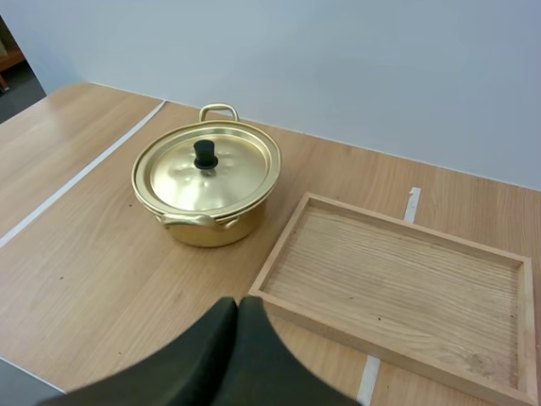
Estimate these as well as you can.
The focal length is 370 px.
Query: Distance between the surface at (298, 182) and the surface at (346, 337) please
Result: 9.2 inches
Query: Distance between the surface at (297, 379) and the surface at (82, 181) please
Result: 20.9 inches
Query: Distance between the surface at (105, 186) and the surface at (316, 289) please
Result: 12.9 inches
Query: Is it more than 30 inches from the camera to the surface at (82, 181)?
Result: no
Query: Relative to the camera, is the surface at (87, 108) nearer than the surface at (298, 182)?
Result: no
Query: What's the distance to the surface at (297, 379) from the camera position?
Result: 2.6 inches
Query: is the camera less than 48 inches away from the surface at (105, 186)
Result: yes
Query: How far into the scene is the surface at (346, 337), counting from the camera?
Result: 13.2 inches
